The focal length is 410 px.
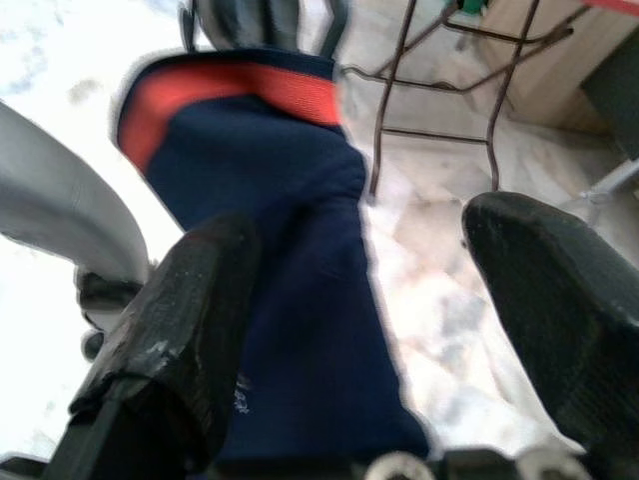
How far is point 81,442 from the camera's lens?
60 mm

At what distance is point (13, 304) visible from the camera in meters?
0.836

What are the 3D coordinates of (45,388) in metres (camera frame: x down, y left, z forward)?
(0.293, 0.529, 0.772)

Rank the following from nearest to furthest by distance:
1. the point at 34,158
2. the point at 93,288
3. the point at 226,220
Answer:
the point at 226,220, the point at 34,158, the point at 93,288

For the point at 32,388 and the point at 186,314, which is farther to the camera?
the point at 32,388

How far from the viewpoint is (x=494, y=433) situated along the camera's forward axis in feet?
3.128

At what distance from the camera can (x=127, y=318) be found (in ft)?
0.208

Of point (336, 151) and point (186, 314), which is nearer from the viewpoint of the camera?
point (186, 314)

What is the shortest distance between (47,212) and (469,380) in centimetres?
96.8

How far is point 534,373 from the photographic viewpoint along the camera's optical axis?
75mm

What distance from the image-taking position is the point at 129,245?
47.3 centimetres

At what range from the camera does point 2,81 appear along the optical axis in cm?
106.0

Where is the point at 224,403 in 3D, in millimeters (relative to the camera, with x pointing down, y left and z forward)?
(28, 16, 67)

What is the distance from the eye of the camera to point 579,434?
0.210ft

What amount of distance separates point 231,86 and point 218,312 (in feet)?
0.354

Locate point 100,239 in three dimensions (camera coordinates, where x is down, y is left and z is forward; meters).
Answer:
(0.004, 0.233, 0.425)

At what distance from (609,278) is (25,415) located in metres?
0.953

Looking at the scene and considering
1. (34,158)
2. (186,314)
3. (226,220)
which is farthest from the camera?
(34,158)

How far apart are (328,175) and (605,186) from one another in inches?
46.14

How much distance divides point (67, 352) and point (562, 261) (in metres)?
0.959

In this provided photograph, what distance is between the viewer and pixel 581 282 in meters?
0.062

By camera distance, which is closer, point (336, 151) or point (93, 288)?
point (336, 151)

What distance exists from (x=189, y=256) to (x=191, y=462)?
33 mm
